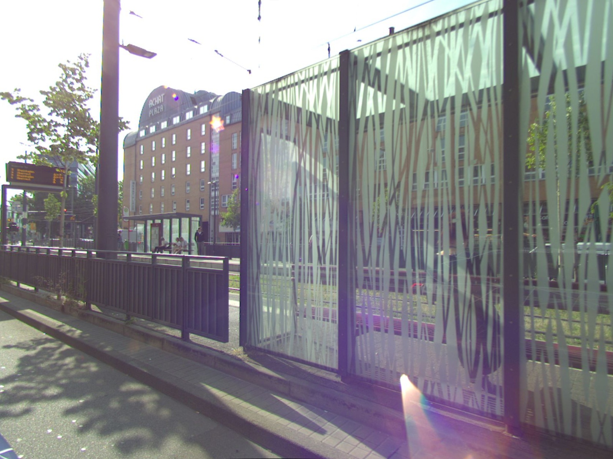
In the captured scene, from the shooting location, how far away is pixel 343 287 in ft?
39.9

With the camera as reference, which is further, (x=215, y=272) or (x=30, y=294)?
(x=215, y=272)

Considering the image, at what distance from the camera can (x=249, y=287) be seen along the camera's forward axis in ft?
38.4

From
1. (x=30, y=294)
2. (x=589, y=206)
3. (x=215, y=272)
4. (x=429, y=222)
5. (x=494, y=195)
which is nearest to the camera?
(x=589, y=206)

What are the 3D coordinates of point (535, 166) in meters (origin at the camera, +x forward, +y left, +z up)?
(2.34, -1.33, 0.36)

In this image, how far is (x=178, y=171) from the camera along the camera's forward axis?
6103 centimetres

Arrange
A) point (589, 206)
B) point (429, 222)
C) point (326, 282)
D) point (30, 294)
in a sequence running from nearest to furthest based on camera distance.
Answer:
point (589, 206), point (429, 222), point (30, 294), point (326, 282)

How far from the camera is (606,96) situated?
85.5 inches

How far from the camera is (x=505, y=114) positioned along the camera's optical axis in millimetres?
2472

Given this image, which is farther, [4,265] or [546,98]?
[4,265]

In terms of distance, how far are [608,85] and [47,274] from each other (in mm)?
8642

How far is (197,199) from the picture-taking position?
189 feet

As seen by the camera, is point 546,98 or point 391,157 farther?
point 391,157

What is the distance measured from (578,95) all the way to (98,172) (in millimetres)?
6697

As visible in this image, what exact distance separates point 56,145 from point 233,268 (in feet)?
32.1

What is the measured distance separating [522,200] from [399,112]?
101 centimetres

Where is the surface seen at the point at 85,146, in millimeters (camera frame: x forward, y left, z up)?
(8994, 5430, 1983)

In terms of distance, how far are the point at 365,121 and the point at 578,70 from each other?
1244mm

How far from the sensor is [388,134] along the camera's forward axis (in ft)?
9.59

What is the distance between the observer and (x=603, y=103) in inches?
85.0

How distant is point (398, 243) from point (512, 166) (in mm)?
869

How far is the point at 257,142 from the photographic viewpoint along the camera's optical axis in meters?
3.78

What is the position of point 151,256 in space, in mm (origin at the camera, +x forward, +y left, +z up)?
(4723, 1968, -333)
